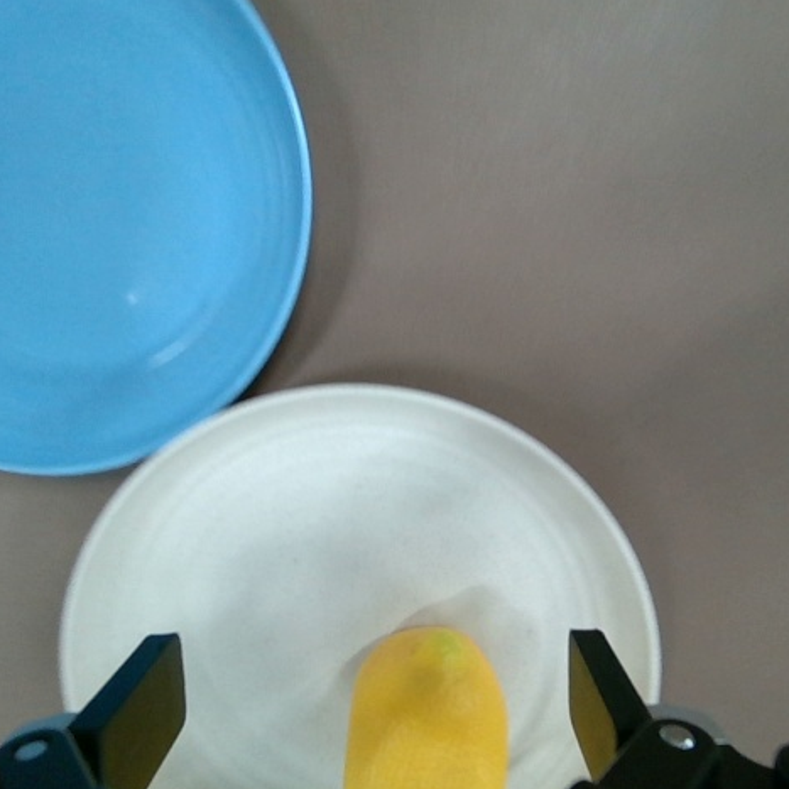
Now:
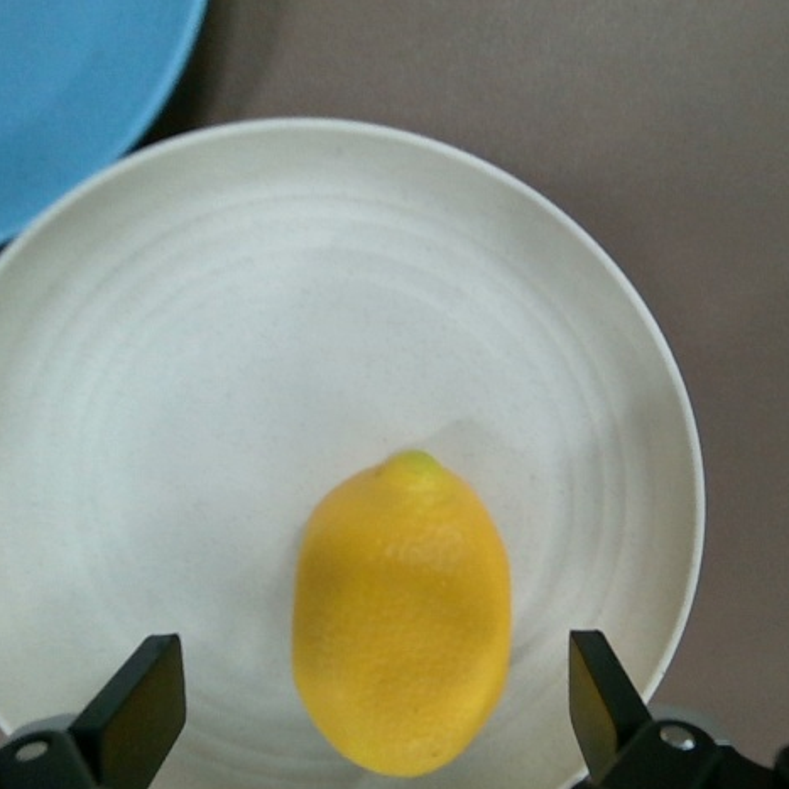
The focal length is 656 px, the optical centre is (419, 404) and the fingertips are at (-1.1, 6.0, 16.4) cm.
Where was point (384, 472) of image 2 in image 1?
[417, 650]
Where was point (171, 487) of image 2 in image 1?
[247, 626]
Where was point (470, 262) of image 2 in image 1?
[487, 472]
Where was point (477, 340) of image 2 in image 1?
[490, 528]
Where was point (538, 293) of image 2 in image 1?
[538, 501]
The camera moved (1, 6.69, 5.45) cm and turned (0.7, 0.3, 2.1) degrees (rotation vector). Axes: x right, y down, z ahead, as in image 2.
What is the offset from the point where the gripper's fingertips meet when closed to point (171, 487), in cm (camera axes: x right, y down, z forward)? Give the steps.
In image 1: (247, 626)
Lens distortion: small
Without the rotation = (247, 626) rotated by (-0.7, -0.3, -2.1) degrees = (251, 642)
Disparity in y = 642 − 487 = 155 px
Pixels from centre = 642 − 404 = 238 px
Depth = (focal length × move down − pixels from centre × move ahead) ÷ disparity = (656 × 6.69 − 238 × 5.45) ÷ 155 = (4388.64 − 1297.1) ÷ 155 = 3091.54 ÷ 155 = 19.9 cm
Right of the camera = (x − centre x) × depth ÷ focal length = (171 − 419) × 19.9 ÷ 656 = -7.5 cm
Down from the camera = (y − centre y) × depth ÷ focal length = (487 − 404) × 19.9 ÷ 656 = 2.5 cm
From the fingertips = (right, down, depth) − fingertips = (-7.5, 2.5, 19.9) − (-1.1, 6.0, 16.4) = (-6.4, -3.5, 3.5) cm
Would closing now pinch that exact spot? no
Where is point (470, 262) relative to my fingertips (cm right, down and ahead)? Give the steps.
In image 1: (487, 472)
Lens distortion: small
Without the rotation = (487, 472) rotated by (-0.7, -0.3, -2.1) degrees = (486, 478)
Disparity in y = 478 − 262 = 216 px
Pixels from centre = 478 − 404 = 74 px
Depth = (focal length × move down − pixels from centre × move ahead) ÷ disparity = (656 × 6.69 − 74 × 5.45) ÷ 216 = (4388.64 − 403.3) ÷ 216 = 3985.34 ÷ 216 = 18.5 cm
Right of the camera = (x − centre x) × depth ÷ focal length = (470 − 419) × 18.5 ÷ 656 = 1.4 cm
Down from the camera = (y − centre y) × depth ÷ focal length = (262 − 404) × 18.5 ÷ 656 = -4.0 cm
From the fingertips = (right, down, depth) − fingertips = (1.4, -4.0, 18.5) − (-1.1, 6.0, 16.4) = (2.5, -10.0, 2.1) cm
Would closing now pinch that exact spot? no
